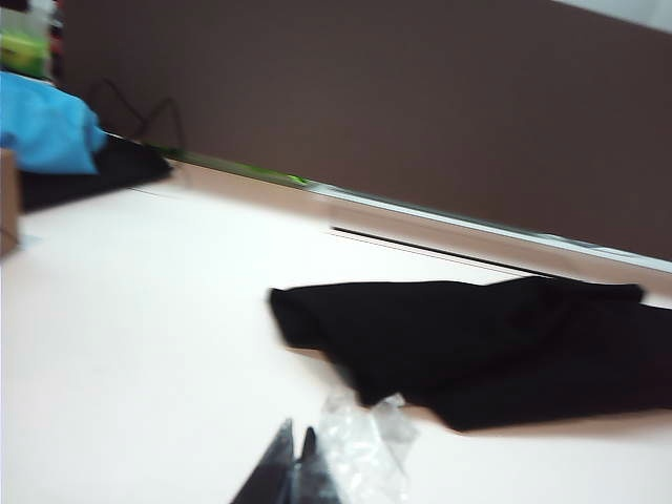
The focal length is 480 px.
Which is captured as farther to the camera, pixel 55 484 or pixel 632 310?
pixel 632 310

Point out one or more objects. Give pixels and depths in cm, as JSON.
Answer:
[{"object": "T-shirt", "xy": [494, 342], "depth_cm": 40.3}]

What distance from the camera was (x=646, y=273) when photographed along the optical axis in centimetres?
80.0

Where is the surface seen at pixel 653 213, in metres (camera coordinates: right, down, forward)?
(0.497, -0.064, 0.772)

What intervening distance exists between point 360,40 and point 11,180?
46.7 cm

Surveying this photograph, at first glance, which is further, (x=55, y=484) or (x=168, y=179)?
(x=168, y=179)

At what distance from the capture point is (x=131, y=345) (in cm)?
35.6

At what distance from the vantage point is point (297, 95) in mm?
709

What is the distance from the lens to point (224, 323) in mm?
406

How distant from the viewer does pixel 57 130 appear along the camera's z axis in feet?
1.767

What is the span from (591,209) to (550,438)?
1.687ft

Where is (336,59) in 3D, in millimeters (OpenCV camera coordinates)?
(-12, -277, 682)

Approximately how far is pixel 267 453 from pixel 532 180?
620 mm

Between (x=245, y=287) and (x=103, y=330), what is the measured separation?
0.136 m

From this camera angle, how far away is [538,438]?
36.9 cm

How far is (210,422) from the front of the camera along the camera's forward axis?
310 millimetres

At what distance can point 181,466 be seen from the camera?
277 mm

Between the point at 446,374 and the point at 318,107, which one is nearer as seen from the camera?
the point at 446,374
